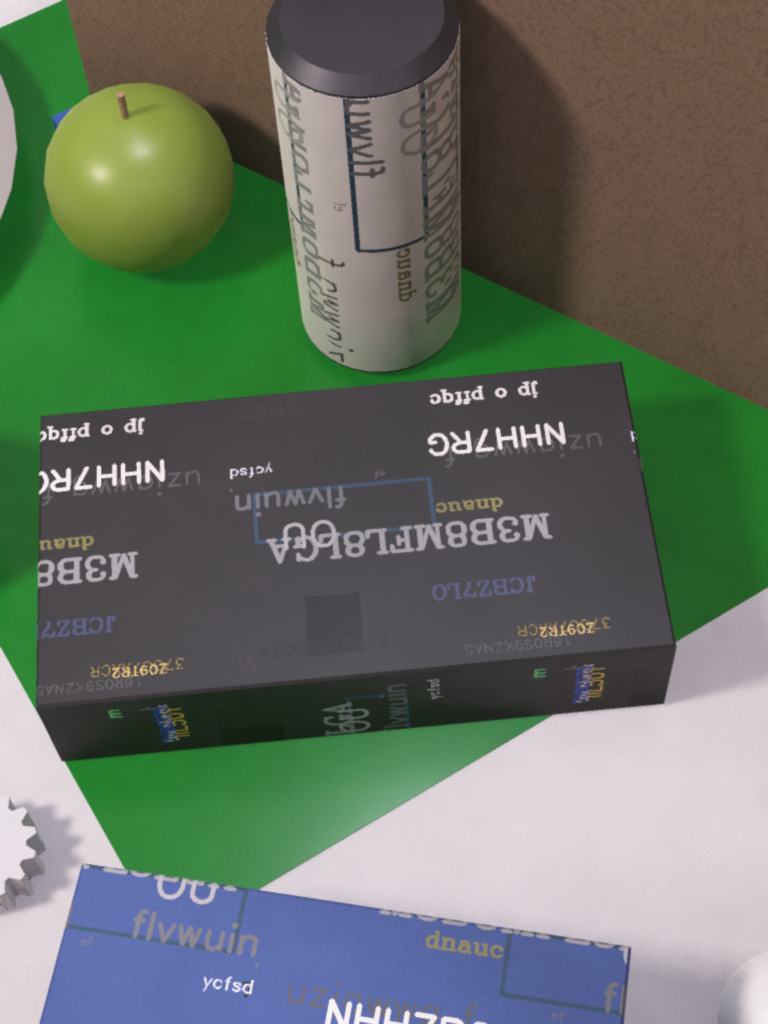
Distance of the can located at [371, 173] from the lens? Measure in cm. No need to be exact.

50

How far from the box located at [346, 563] is the can located at [371, 173]? Measure in cm. No need to be exact.

11

am i right that the spot at pixel [490, 956] is further from camera than the spot at pixel [348, 570]
(yes/no)

no

In this picture, how far from the camera is the spot at pixel [665, 796]? Measure in cm. No need to be exact.

51

At what distance from the camera does the box located at [346, 563] appear? Measure in cm. No need to be exact.

50

Checking: how far is the spot at pixel [402, 14] from my camera right now? Measure in cm. No need to be exact.

48

How far back from the spot at pixel [66, 615] is the spot at pixel [468, 338] along the optical axis? Measure in cm. No need to be exact.

9

I want to know how far the spot at pixel [296, 501] is from the camera. Measure in cm. No need to be exact.

52

